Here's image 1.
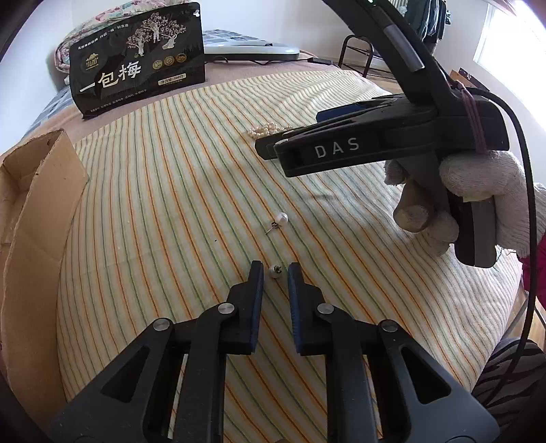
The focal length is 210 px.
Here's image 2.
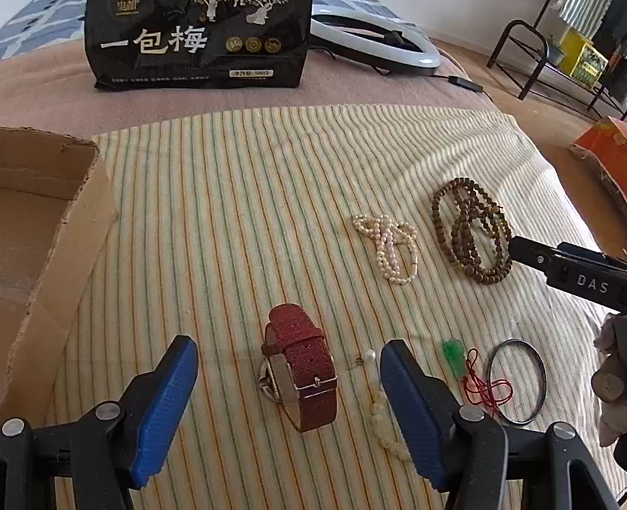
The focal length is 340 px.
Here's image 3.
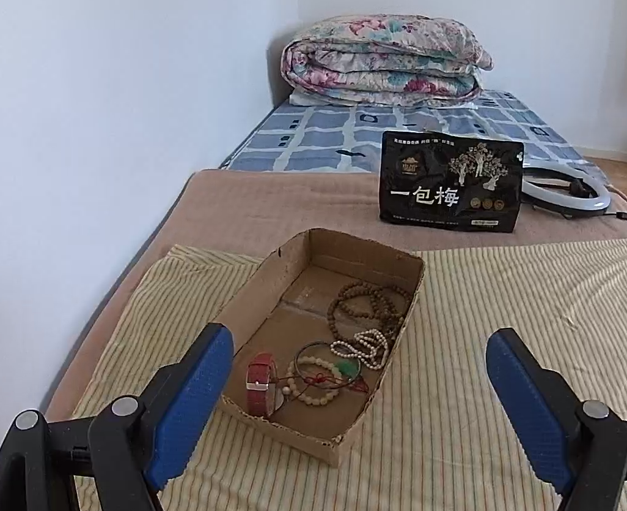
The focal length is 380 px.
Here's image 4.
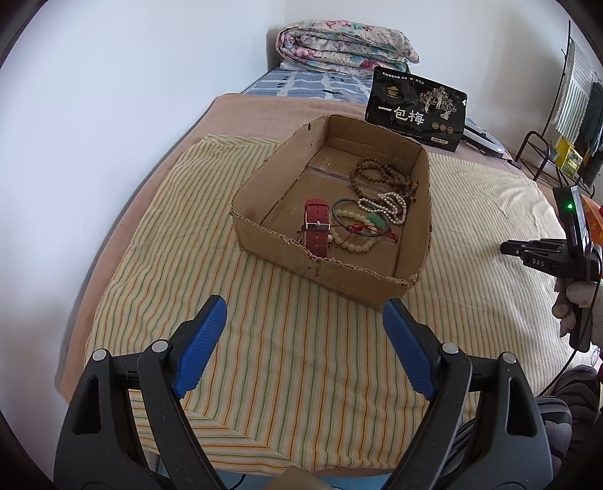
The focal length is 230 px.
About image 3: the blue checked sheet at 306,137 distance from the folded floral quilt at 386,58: 45 centimeters
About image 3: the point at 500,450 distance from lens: 29 centimeters
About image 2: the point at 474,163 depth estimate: 35 centimeters
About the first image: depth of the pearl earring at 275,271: 12 centimeters
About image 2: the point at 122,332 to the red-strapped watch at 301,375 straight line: 11 centimeters
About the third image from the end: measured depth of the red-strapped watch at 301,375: 14 centimeters
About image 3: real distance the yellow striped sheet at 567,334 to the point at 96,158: 68 centimeters
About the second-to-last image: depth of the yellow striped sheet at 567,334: 39 centimeters
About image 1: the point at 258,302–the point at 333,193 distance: 11 centimeters
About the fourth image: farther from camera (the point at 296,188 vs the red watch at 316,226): The point at 296,188
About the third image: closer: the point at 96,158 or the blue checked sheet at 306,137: The point at 96,158
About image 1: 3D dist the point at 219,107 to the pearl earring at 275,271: 20 centimeters
